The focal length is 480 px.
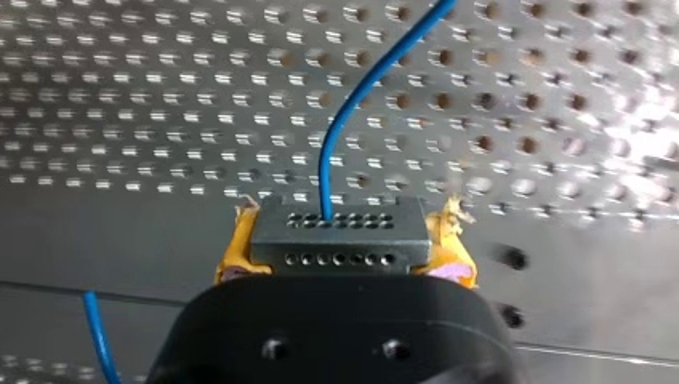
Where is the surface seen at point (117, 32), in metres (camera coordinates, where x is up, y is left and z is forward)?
(0.089, 0.120, 0.262)

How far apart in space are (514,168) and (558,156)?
0.064ft

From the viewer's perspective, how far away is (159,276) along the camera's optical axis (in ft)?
0.947

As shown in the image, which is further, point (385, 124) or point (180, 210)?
point (180, 210)

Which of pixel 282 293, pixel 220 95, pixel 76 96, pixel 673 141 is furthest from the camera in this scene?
pixel 76 96

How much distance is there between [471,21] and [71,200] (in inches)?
9.79

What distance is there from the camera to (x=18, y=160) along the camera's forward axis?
0.295 m

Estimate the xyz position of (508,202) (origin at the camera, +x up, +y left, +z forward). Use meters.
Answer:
(-0.002, -0.082, 0.232)

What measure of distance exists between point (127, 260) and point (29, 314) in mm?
89

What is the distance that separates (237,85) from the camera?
25.2 centimetres

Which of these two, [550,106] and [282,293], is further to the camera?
[550,106]

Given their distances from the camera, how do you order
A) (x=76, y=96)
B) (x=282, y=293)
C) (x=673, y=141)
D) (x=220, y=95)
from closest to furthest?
(x=282, y=293)
(x=673, y=141)
(x=220, y=95)
(x=76, y=96)

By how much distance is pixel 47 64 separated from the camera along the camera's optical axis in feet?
0.901

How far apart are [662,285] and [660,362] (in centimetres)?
3.9

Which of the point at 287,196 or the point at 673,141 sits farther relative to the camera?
the point at 287,196

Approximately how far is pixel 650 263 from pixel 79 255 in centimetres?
31.5

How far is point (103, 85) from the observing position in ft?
0.890

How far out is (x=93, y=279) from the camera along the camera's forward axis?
300 mm

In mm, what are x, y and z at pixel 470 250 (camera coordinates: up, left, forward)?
(-27, -66, 241)

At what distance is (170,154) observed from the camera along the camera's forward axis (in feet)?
0.894

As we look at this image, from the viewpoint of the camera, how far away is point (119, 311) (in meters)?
0.300

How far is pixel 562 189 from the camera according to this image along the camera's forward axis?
22.6 centimetres

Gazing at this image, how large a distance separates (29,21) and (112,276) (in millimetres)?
154
